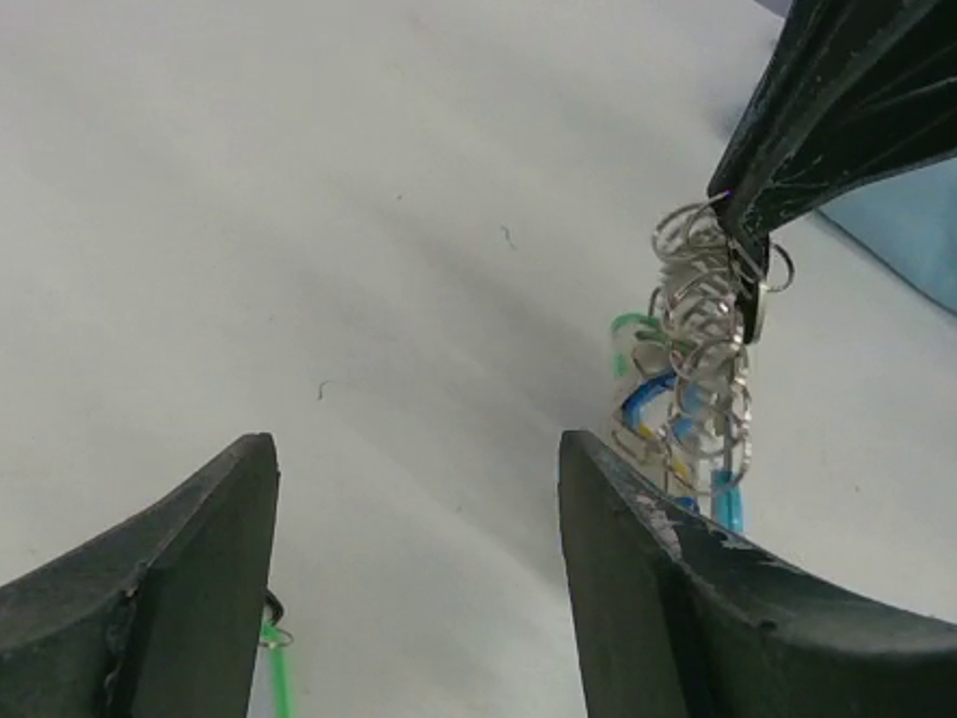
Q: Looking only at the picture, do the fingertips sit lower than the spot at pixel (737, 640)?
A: no
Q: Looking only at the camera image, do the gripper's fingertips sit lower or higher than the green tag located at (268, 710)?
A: higher
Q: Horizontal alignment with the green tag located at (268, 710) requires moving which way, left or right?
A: left
